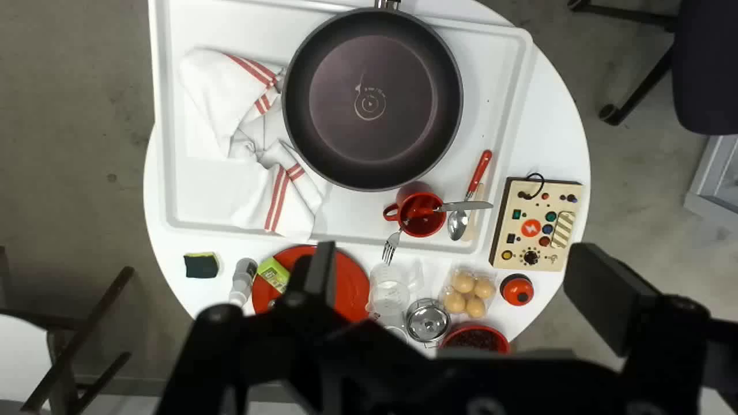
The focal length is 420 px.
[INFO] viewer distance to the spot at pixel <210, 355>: 4 in.
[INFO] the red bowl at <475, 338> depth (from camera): 36 in.
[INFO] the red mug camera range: 31 in.
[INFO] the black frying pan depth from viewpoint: 30 in.
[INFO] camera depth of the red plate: 35 in.
